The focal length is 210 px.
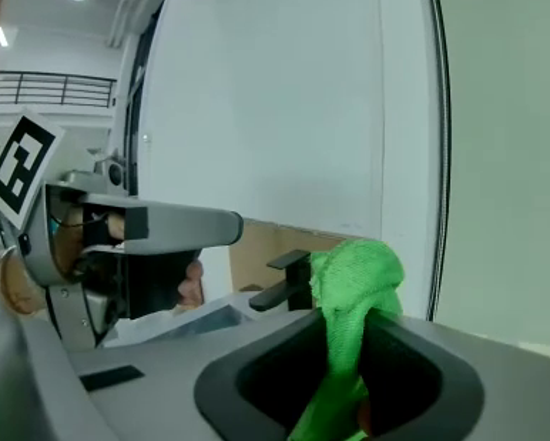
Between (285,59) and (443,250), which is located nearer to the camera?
(443,250)

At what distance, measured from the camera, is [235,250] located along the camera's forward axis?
83.3cm

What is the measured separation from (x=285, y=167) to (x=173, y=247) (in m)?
0.516

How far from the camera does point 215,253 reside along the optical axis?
0.995 metres

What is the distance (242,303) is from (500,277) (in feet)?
2.347

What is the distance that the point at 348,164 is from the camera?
18.44 inches

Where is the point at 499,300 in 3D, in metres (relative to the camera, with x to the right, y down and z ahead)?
(0.577, 0.246, 0.357)

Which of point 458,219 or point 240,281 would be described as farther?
point 240,281

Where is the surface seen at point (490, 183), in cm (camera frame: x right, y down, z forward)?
(52.2, -8.4, 34.5)

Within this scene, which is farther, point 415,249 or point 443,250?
point 443,250

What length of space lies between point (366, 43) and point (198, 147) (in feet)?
2.807

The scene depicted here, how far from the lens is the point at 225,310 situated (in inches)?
23.61

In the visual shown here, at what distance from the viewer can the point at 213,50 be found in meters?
0.899

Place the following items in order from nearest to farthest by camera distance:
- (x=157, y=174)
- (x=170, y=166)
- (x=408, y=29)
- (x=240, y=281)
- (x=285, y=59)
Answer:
(x=408, y=29) → (x=285, y=59) → (x=240, y=281) → (x=170, y=166) → (x=157, y=174)

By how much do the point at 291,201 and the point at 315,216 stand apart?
0.093 metres

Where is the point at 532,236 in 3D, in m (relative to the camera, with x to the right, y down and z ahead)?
(0.612, 0.061, 0.280)

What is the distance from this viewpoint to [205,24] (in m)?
0.972

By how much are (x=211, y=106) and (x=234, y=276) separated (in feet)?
2.364

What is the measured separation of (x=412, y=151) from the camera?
33.0 cm

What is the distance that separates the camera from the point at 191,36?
43.67 inches

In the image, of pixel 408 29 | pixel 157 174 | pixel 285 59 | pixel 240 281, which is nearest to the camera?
pixel 408 29

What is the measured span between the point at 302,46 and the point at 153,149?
1509 mm

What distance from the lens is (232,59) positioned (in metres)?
0.778
